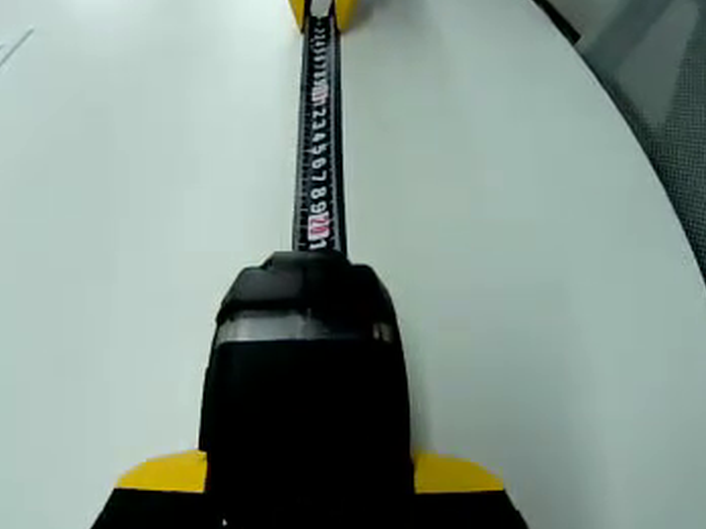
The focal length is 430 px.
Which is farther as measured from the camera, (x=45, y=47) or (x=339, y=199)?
(x=45, y=47)

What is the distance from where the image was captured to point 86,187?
20.8 centimetres

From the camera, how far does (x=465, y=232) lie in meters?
0.209

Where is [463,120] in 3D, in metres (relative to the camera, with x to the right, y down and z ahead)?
(0.071, -0.091, 0.256)

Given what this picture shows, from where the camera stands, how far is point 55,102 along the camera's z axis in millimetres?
252

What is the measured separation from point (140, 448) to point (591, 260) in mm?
233

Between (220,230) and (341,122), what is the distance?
9.9cm

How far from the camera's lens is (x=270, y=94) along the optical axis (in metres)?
0.257

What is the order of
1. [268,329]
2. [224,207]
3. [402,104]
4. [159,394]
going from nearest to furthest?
[268,329] < [159,394] < [224,207] < [402,104]

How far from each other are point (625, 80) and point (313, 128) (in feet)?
1.002

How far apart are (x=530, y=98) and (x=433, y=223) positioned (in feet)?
0.507

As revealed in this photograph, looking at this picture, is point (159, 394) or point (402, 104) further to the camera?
point (402, 104)

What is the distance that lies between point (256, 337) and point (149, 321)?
112mm

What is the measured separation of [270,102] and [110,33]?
21.3cm

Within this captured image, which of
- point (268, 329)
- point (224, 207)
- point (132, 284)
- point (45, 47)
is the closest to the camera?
point (268, 329)

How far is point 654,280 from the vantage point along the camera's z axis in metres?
0.203

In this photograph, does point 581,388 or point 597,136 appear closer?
point 581,388

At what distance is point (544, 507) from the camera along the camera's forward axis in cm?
14.0

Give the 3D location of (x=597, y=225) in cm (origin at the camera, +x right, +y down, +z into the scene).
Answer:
(14.3, -2.2, 22.0)

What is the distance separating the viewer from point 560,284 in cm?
19.7

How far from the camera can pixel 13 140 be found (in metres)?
0.229

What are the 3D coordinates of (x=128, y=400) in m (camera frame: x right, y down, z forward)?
(-0.091, 0.056, 0.151)

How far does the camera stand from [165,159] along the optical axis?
0.222 meters
